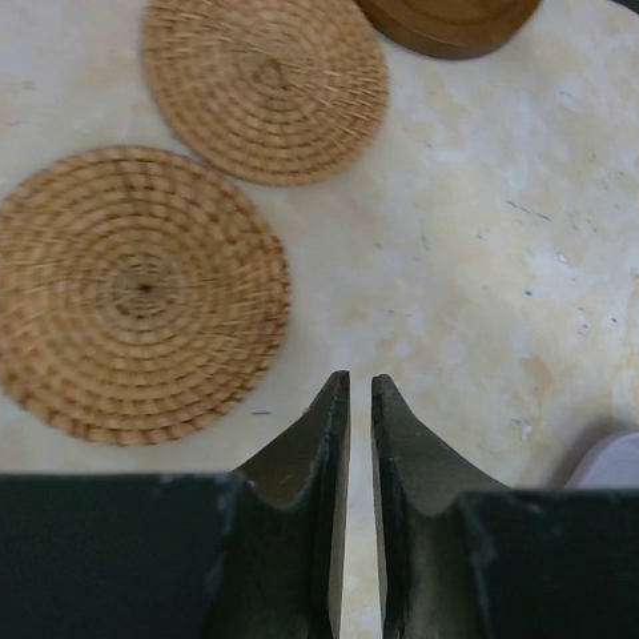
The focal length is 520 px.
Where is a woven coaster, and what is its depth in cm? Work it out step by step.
Location: (128, 302)
Opposite edges: (2, 382), (253, 207)
Size in pixels = √((253 - 2)² + (382 - 207)²) = 306 px
Real size ≈ 10.5 cm
Depth = focal length × real size / size in pixels = 520 × 10.5 / 306 = 17.8 cm
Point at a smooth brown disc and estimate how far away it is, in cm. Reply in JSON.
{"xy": [453, 29], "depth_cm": 22.7}
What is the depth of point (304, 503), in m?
0.060
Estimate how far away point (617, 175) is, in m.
0.262
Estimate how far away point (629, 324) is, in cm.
25.7
